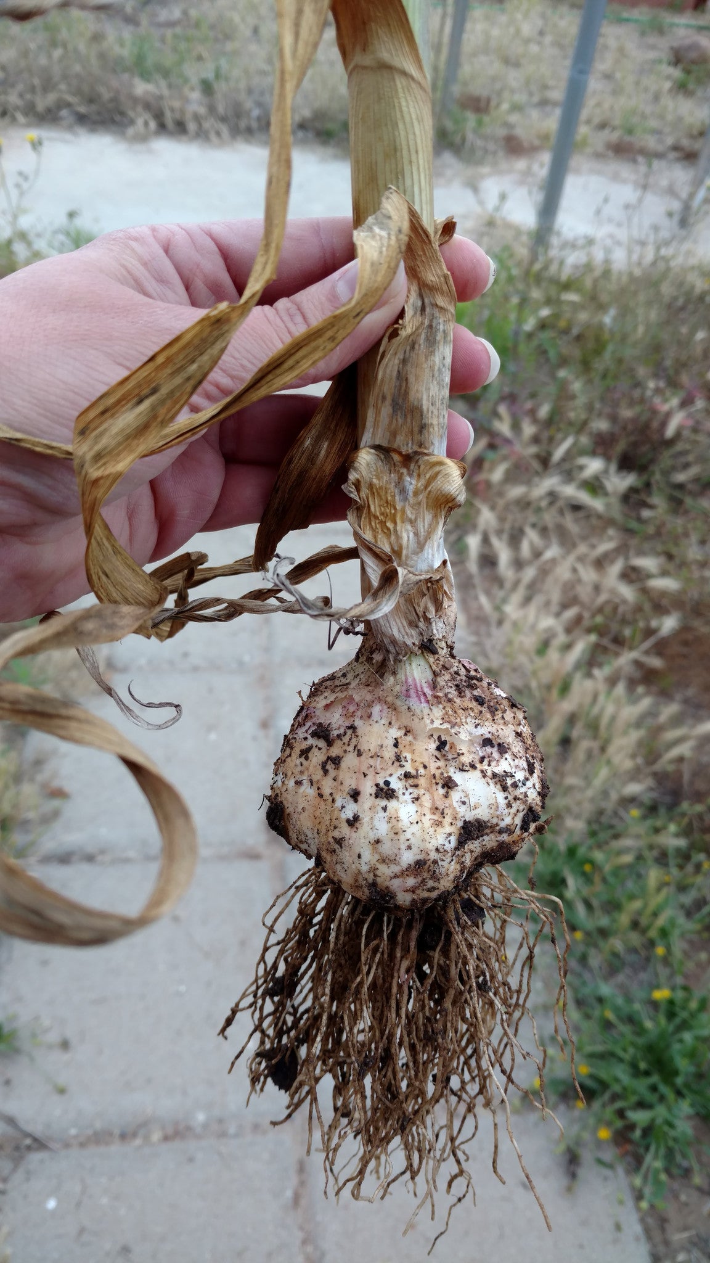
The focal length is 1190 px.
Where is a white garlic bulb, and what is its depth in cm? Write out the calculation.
Position in the image: (408, 778)
Edges: (269, 803), (540, 755)
Size in the image = √((540 - 269)² + (803 - 755)²) = 275 px
Actual size ≈ 6.2 cm
Distance = focal length × actual size / size in the image = 1190 × 6.2 / 275 = 26.8 cm
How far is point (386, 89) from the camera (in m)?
0.255
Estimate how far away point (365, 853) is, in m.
0.261
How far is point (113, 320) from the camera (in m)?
0.282
